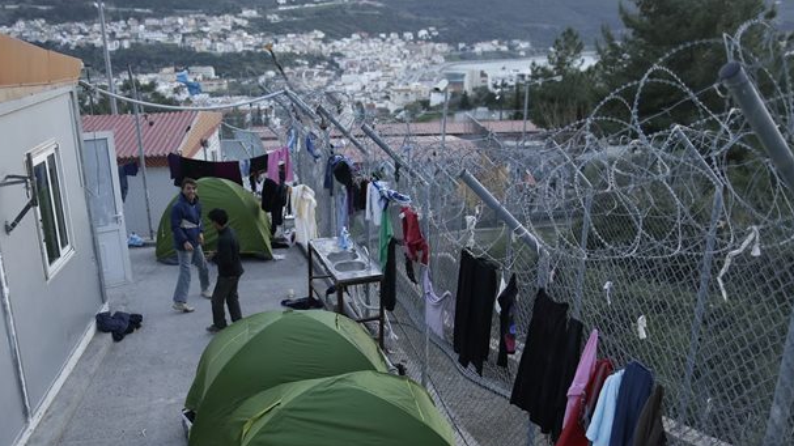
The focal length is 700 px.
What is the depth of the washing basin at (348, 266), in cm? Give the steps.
Edge pixels: (334, 266), (365, 264)
Actual size ≈ 37.8 cm
Size in the image = √((365 - 334)² + (266 - 264)²) = 31 px
Depth = focal length · actual size / size in the image = 700 · 37.8 / 31 = 853.5 cm
